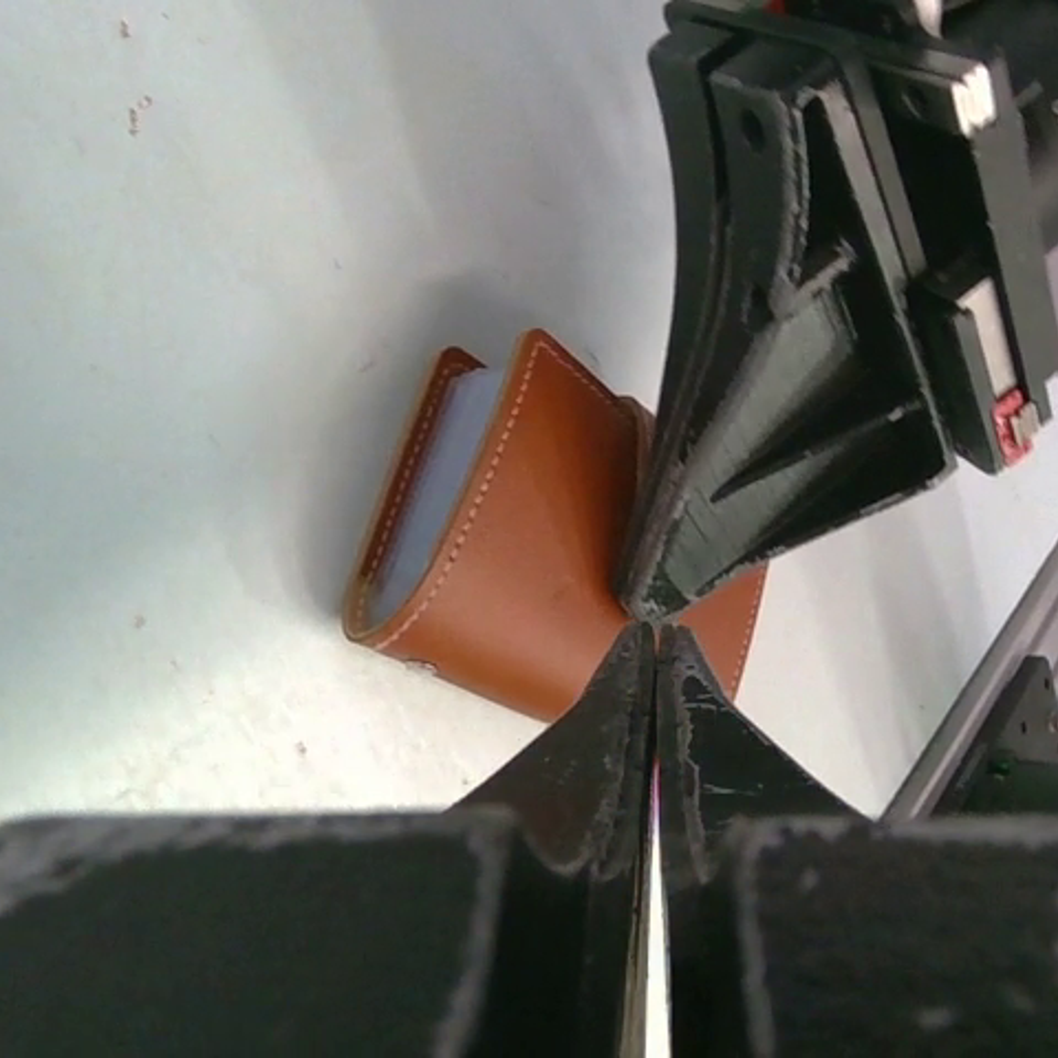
To pick up the card holder at <477, 600>, how wide is it across? 5.4 centimetres
